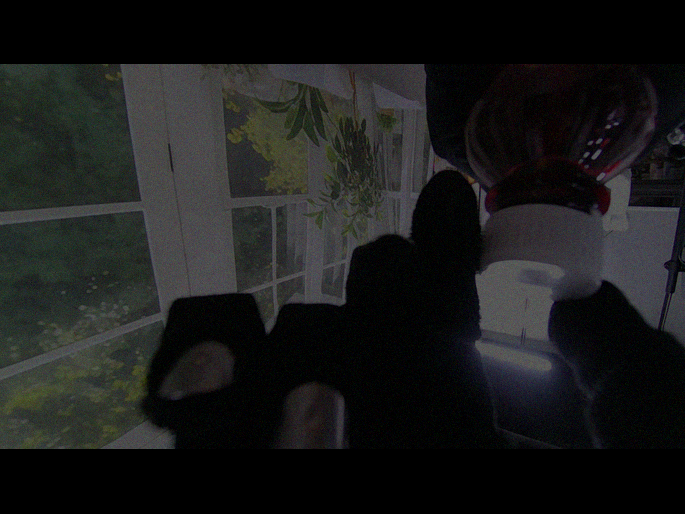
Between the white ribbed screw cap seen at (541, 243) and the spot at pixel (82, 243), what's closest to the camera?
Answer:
In the comparison between the white ribbed screw cap seen at (541, 243) and the spot at pixel (82, 243), the closer to the camera is the white ribbed screw cap seen at (541, 243).
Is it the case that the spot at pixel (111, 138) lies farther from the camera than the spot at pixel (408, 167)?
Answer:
no
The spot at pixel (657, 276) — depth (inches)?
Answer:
The camera sees the spot at pixel (657, 276) at a depth of 94 inches.
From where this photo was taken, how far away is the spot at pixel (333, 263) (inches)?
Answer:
The image puts the spot at pixel (333, 263) at a depth of 32 inches.
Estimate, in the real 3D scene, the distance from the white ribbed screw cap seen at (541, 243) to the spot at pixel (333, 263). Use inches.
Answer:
The straight-line distance between the white ribbed screw cap seen at (541, 243) and the spot at pixel (333, 263) is 28 inches.
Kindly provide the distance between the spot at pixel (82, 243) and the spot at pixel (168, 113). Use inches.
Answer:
Taking depth into account, the spot at pixel (82, 243) and the spot at pixel (168, 113) are 8 inches apart.
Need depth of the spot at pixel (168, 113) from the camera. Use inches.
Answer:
From the lens, the spot at pixel (168, 113) is about 16 inches away.
